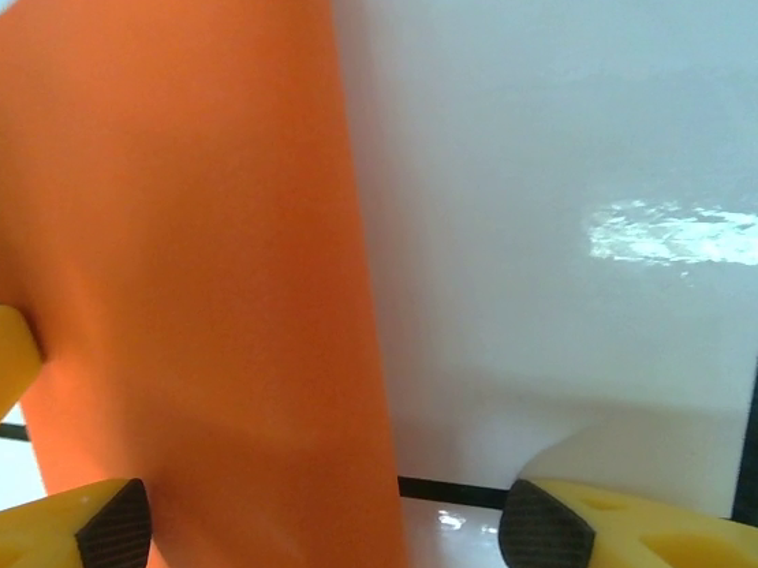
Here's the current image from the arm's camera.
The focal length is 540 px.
Along the direction of approach, how far does the paper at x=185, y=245 lie ahead of the tips? I need it in centimetres. Still 1.3 centimeters.
To point the jaws dead-on at the paper, how much should they move horizontally and vertically in the tool frame? I need it in centimetres. Move the gripper 2.4 centimeters to the left and 4.2 centimeters up.
